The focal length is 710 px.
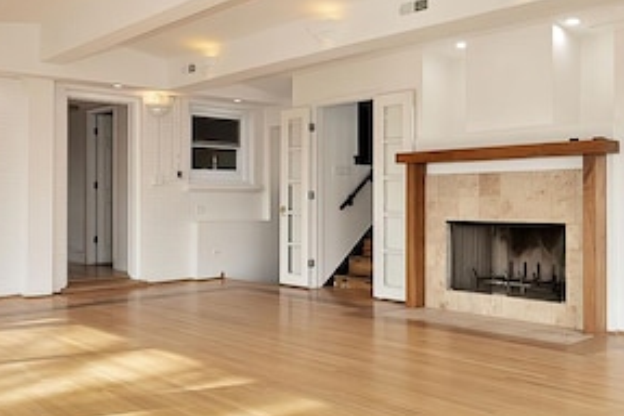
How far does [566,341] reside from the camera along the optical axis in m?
5.75

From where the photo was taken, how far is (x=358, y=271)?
888 centimetres

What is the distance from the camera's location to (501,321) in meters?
6.67

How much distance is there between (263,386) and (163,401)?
638mm

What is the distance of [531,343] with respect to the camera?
5.65 meters

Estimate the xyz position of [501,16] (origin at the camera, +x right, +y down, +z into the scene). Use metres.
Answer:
(1.47, -1.49, 5.67)

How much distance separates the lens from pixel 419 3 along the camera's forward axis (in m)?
6.03

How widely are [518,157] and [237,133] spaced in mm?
4807

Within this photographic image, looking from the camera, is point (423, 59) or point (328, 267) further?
point (328, 267)

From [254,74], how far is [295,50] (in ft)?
3.38

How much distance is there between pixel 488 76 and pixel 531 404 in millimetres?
3886

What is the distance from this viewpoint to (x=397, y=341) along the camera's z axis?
568 centimetres

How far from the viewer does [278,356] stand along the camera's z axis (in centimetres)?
509

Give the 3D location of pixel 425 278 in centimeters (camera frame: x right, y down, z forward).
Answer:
(119, 75, 755)

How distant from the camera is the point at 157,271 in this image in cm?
929

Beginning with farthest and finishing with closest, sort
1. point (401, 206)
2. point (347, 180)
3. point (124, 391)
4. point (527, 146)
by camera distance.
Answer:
point (347, 180), point (401, 206), point (527, 146), point (124, 391)

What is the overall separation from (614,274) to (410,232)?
207 cm

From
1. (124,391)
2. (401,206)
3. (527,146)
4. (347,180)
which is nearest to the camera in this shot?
(124,391)

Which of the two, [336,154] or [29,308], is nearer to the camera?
[29,308]

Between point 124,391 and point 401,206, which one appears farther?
point 401,206

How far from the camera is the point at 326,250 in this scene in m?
8.97

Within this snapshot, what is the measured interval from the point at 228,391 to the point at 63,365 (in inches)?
52.5

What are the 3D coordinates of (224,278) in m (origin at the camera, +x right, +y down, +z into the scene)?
(-1.22, 0.98, 9.82)
